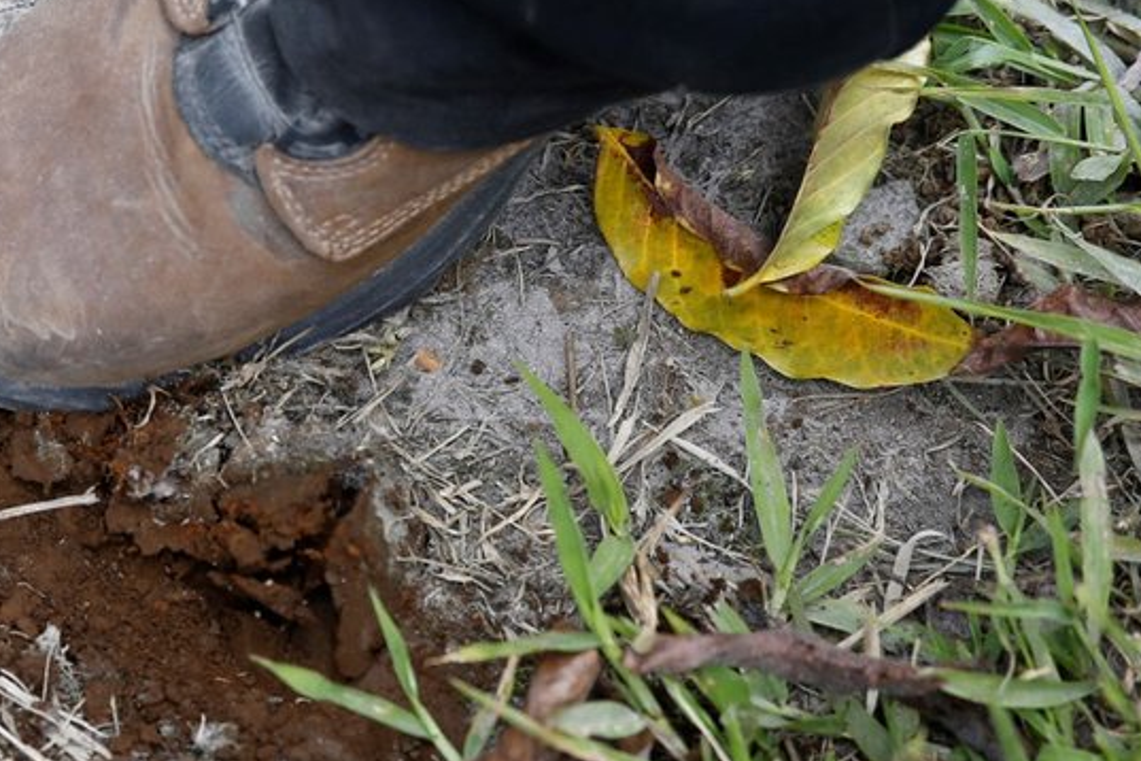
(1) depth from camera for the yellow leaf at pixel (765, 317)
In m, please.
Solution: 0.746 m
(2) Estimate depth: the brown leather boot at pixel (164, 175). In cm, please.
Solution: 70.7 cm
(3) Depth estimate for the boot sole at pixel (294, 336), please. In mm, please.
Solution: 746 mm
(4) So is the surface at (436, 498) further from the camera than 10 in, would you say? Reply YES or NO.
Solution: YES
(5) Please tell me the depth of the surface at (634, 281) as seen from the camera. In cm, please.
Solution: 76.0 cm
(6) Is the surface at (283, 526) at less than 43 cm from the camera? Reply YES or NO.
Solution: NO
